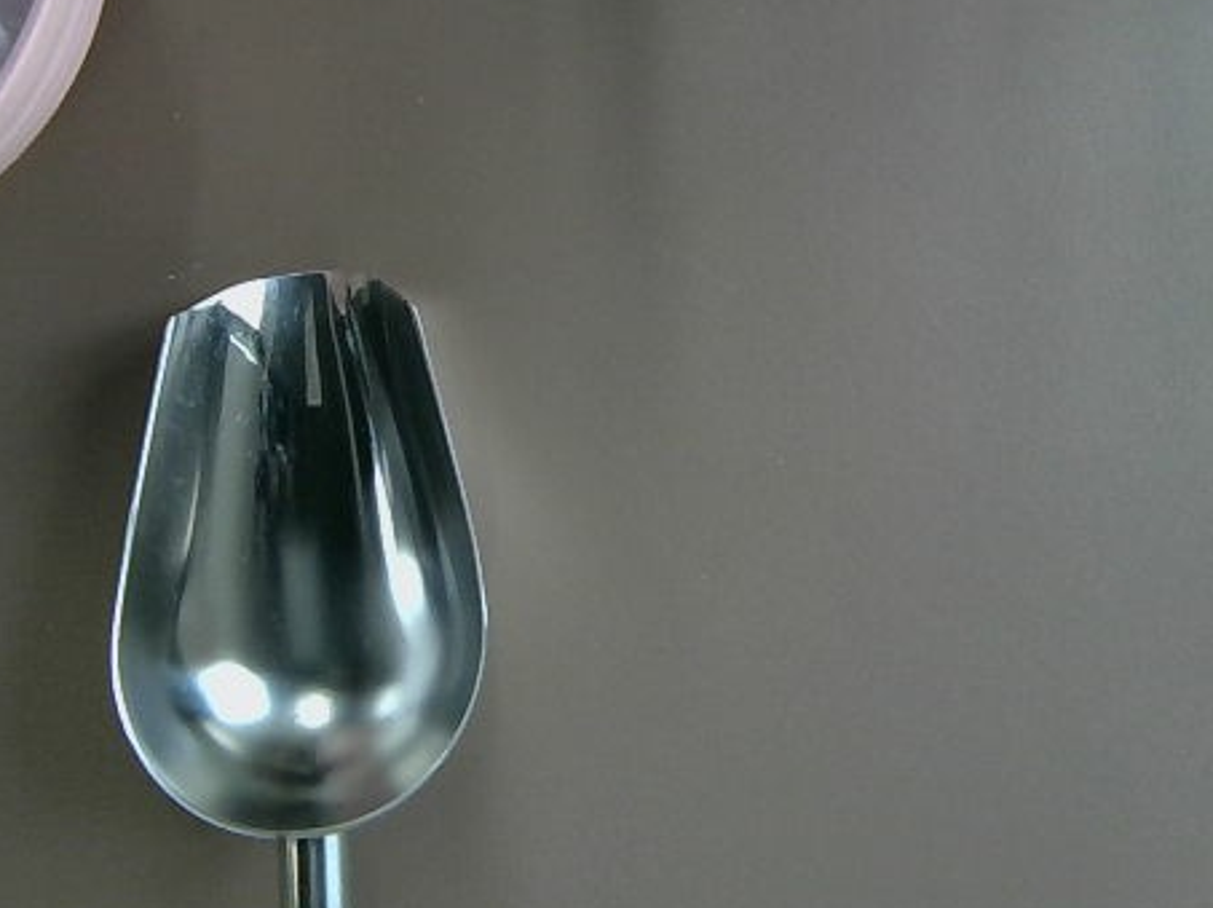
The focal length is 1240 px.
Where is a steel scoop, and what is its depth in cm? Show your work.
Position in the image: (295, 654)
Endpoints: (116, 608), (483, 608)
Apparent size = 483 - 116 = 367 px
Actual size ≈ 9.5 cm
Depth = focal length * actual size / apparent size = 1240 * 9.5 / 367 = 32.1 cm
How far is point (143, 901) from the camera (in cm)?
35.3
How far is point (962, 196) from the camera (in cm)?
35.4
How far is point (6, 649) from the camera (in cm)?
35.6
